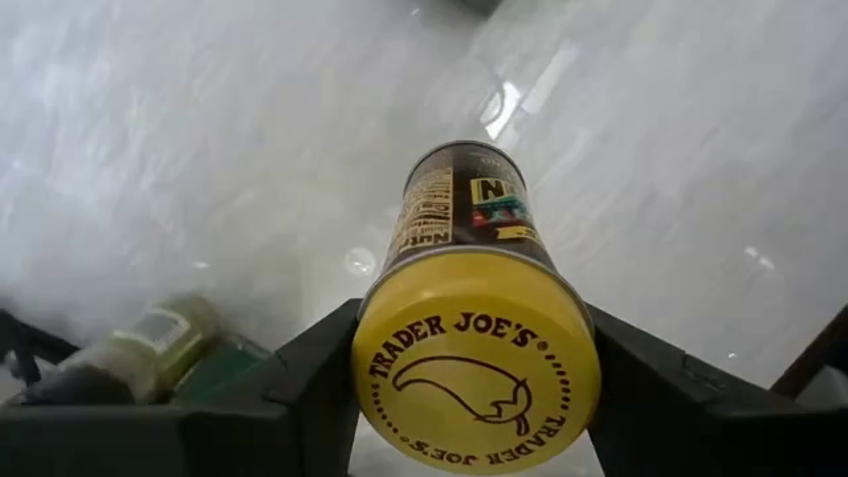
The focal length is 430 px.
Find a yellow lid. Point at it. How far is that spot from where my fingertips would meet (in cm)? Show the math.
Where the fingertips would meet: at (467, 317), depth ≈ 11.0 cm
Yellow lid: at (478, 370), depth ≈ 7.2 cm
Ahead = object depth − fingertip depth = 7.2 − 11.0 = -3.8 cm
Right of the fingertips ≈ -0.1 cm
Down from the fingertips ≈ 0.2 cm
Straight-line distance = √(ahead² + right² + down²) = √((-3.8)² + (-0.1)² + 0.2²) = 3.8 cm
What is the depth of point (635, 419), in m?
0.072
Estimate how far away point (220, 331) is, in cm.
26.8
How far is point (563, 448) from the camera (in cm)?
8.0
